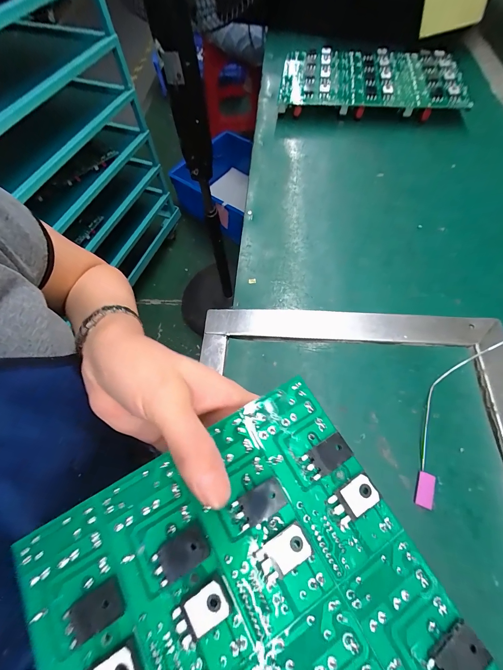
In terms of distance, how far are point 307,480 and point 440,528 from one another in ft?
0.475

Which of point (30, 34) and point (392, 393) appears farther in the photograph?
point (30, 34)

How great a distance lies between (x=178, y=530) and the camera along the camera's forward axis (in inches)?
5.62

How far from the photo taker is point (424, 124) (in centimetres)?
44.0

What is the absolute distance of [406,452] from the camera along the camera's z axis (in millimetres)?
240

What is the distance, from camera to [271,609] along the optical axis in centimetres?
13.0

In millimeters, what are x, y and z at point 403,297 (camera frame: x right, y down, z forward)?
(159, -39, 294)

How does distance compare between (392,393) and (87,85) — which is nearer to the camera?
(392,393)

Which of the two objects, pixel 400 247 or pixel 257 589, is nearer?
pixel 257 589

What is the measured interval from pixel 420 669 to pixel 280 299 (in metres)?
0.264

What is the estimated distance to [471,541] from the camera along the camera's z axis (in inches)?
8.24

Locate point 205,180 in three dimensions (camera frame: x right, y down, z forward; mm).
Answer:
(-113, -381, 695)

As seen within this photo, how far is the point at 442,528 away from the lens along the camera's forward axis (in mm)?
213

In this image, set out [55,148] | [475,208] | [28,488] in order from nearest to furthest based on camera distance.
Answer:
[28,488] → [475,208] → [55,148]

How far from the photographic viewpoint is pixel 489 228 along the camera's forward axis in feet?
1.110

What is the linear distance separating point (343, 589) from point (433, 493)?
135 mm

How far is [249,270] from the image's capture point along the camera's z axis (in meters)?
0.323

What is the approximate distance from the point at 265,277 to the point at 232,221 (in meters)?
1.051

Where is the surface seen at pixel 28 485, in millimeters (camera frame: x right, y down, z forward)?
(-129, 88, 163)

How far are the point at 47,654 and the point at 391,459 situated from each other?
241 millimetres

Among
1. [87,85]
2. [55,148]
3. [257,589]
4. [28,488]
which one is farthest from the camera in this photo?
[55,148]

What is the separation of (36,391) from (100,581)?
0.105m

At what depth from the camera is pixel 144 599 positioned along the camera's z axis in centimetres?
13.2
